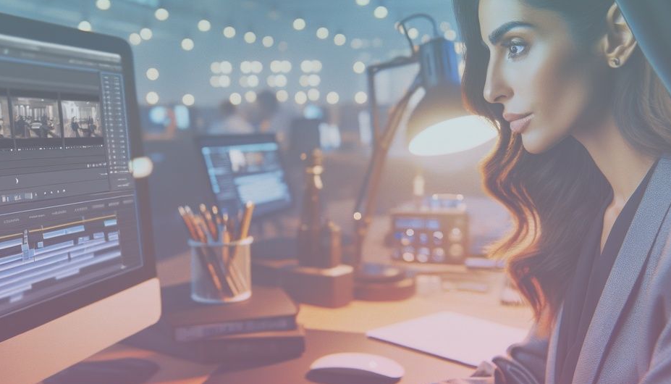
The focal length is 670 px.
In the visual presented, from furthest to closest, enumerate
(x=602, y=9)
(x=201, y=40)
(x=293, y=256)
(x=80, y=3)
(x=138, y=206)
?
(x=201, y=40), (x=80, y=3), (x=293, y=256), (x=138, y=206), (x=602, y=9)

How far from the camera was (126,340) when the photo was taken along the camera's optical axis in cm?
134

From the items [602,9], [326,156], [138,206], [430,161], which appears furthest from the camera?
[326,156]

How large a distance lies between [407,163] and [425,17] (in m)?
2.81

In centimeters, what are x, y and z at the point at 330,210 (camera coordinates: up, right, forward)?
(-15, -4, 531)

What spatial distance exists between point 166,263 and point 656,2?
1.66 meters

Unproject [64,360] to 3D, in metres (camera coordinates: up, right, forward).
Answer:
(-0.23, -0.38, 0.92)

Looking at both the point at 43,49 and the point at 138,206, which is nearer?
the point at 43,49

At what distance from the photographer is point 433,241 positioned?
2177 millimetres

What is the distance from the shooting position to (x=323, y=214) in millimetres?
2170

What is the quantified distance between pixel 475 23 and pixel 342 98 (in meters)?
20.6

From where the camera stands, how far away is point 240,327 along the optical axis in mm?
1242

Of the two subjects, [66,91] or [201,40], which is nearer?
[66,91]

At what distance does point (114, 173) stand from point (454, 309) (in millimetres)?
953

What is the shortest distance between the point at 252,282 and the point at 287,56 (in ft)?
68.8

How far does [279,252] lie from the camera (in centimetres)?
193

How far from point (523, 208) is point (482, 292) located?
65 cm

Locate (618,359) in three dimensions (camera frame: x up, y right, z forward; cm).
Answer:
(-19, 32, 76)

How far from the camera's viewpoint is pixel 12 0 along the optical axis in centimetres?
1674

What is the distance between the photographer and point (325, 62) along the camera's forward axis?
71.2ft

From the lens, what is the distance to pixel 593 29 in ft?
2.82

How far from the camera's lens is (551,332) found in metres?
1.06

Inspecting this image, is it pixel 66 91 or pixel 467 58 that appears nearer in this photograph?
pixel 66 91
